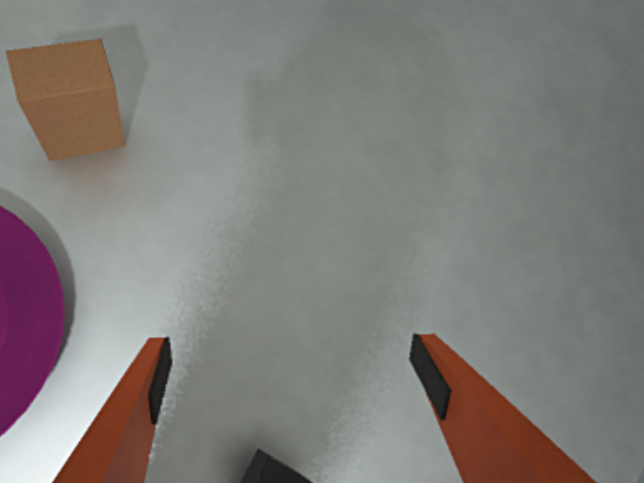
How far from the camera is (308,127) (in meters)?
0.45

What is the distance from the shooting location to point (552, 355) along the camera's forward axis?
1.527ft

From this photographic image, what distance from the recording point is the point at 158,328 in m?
0.34

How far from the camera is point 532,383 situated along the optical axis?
44.9 centimetres

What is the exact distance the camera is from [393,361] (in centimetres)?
40.7

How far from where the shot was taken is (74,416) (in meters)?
0.31

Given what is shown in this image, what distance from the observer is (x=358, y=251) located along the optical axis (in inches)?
16.78

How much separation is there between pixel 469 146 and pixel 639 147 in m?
0.23

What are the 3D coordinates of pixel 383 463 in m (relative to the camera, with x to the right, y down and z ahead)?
(0.048, 0.185, 0.378)

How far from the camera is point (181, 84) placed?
16.25 inches

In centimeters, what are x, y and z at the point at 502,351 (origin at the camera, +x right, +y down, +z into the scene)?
(16.4, 10.4, 44.8)

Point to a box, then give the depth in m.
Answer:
(67, 97), 0.287 m
